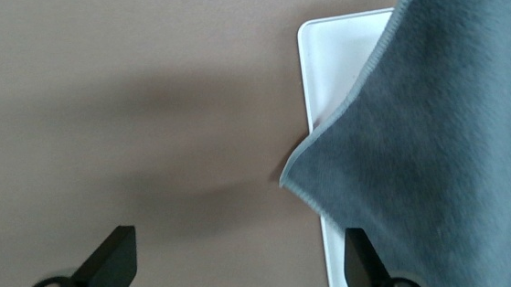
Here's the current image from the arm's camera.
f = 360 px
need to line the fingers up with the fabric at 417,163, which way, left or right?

right

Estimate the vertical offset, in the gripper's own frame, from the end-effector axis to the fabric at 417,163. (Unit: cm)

up: 3.2 cm

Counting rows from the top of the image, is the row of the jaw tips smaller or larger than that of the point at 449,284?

smaller

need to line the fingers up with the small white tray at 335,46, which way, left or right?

right

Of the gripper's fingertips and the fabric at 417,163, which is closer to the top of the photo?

the fabric at 417,163

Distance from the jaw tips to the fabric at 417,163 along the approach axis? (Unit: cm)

0.8 cm

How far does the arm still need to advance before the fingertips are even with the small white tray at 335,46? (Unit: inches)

3.9 in

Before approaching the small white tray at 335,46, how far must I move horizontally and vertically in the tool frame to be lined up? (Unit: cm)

right: 6.1 cm / up: 9.3 cm

